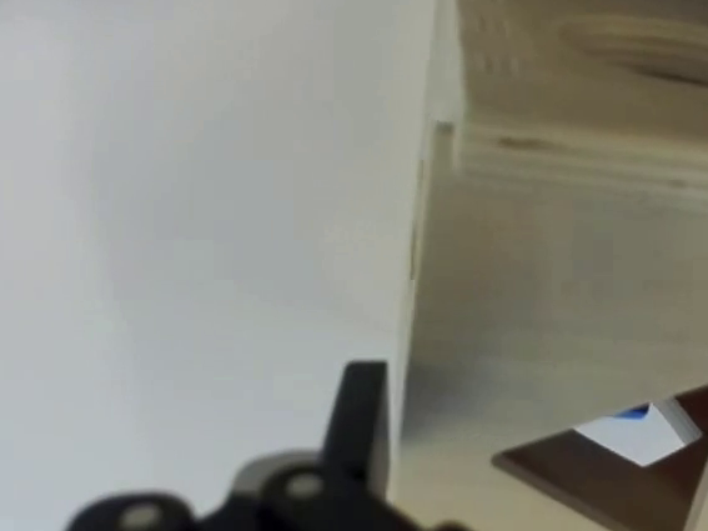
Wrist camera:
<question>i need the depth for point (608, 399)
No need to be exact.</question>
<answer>About 15 centimetres.</answer>
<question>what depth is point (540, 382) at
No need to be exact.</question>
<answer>About 15 centimetres.</answer>
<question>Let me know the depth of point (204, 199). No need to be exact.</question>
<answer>About 28 centimetres.</answer>
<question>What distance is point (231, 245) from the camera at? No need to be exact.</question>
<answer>About 29 centimetres.</answer>
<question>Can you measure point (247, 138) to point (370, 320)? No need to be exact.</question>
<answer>About 7 centimetres.</answer>
